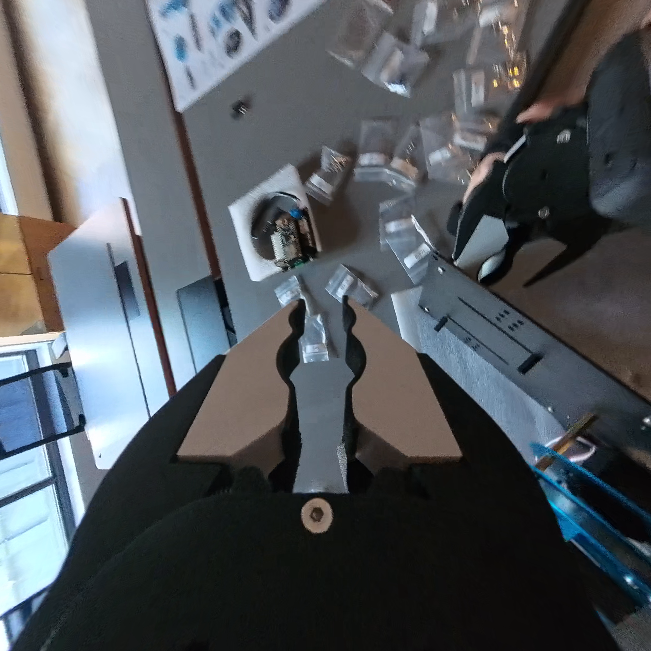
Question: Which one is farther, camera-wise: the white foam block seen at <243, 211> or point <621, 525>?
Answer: the white foam block seen at <243, 211>

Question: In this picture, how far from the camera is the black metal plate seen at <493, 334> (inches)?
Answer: 8.5 inches

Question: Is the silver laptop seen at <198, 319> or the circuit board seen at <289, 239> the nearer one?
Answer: the circuit board

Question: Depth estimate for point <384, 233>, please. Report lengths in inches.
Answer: 12.7 inches

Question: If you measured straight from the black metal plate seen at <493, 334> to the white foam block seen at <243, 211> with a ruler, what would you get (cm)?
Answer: 35.2 centimeters

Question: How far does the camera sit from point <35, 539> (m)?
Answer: 2.275 meters

